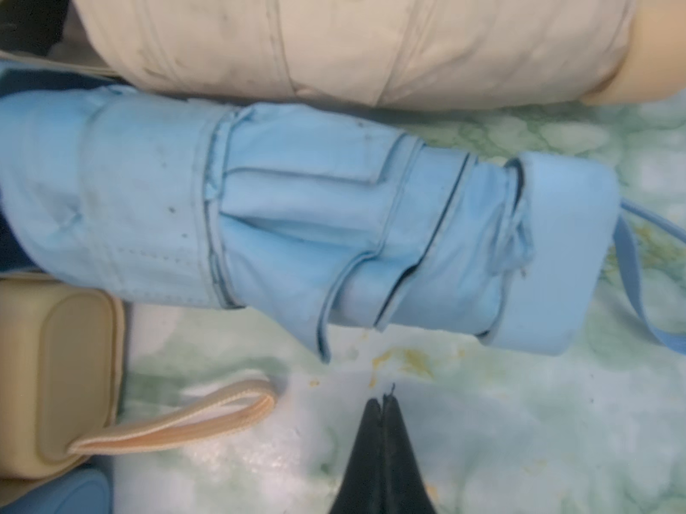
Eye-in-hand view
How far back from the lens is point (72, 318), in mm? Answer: 100 mm.
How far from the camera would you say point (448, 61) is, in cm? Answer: It's about 7.2 cm away.
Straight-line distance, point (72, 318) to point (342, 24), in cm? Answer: Looks like 11.5 cm.
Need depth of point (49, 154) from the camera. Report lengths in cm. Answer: About 7.4 cm from the camera.
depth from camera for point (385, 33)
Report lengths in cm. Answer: Roughly 6.9 cm from the viewpoint.
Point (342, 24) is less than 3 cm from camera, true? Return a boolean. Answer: False
